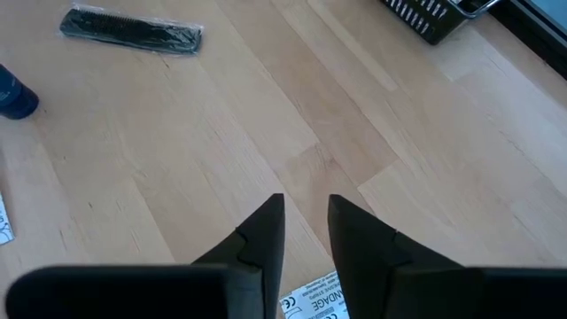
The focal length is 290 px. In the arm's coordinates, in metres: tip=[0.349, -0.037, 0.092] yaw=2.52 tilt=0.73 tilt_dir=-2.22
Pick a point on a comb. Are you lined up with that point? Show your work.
Comb: pixel (162, 36)
Going straight down, the gripper lands at: (292, 237)
Error right in the image ≈ -0.119 m
Error up in the image ≈ 0.178 m
Image right, in the arm's axes = (cos(yaw), sin(yaw)) = (cos(2.52), sin(2.52)) = (-0.813, 0.582)
Image up, in the arm's axes = (-sin(yaw), cos(yaw)) = (-0.582, -0.813)
Move = error right · image right + error up · image up = -0.119 · (-0.813, 0.582) + 0.178 · (-0.582, -0.813) = (-0.007, -0.214) m
New position = tip + move = (0.349, -0.037) + (-0.007, -0.214) = (0.342, -0.251) m
Distance to move = √((-0.007)² + (-0.214)²) = 0.214 m
Lined up (within 0.02 m)? 0.214 ≥ 0.02, so no
